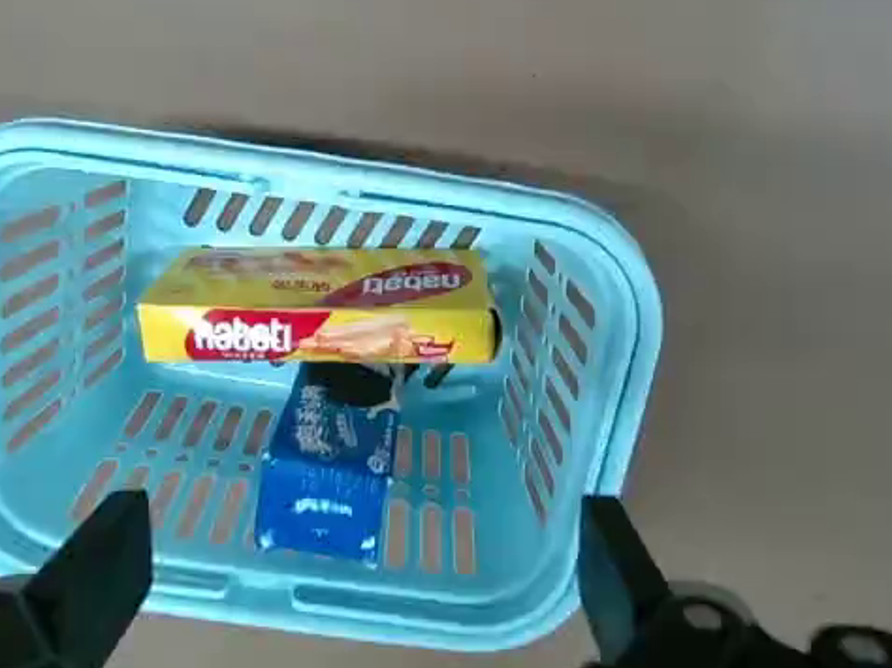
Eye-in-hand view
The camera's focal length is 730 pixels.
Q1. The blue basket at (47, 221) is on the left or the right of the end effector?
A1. Looks like left.

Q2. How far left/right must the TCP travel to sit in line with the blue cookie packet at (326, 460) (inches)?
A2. About 1.3 inches to the left.

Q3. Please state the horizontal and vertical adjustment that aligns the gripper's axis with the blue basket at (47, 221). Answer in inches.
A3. The gripper should go 7.2 inches to the left and 1.8 inches up.

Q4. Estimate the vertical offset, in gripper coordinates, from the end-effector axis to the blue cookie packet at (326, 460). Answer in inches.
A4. Shift 2.5 inches down.

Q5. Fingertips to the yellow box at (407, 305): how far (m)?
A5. About 0.253 metres.

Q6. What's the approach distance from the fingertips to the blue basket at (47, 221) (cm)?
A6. About 22.5 centimetres along the axis.

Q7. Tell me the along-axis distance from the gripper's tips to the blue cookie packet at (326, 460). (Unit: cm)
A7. Around 18.0 centimetres to go.

